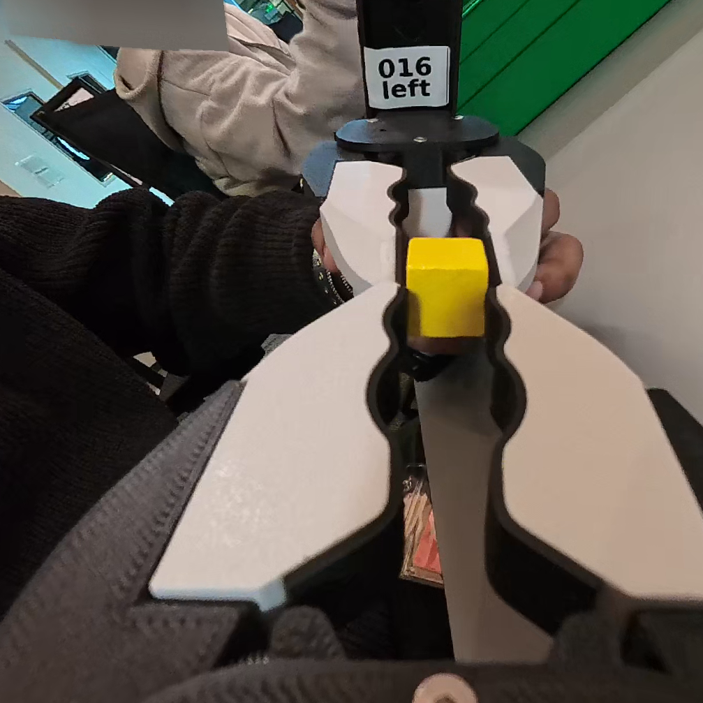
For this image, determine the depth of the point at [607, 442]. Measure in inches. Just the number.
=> 3.1
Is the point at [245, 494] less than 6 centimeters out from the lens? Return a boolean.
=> False
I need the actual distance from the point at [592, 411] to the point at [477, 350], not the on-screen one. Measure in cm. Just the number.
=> 22.0
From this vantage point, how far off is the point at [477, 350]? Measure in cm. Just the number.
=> 30.3
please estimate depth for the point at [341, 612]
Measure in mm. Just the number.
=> 76
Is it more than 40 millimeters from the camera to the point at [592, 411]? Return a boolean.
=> True
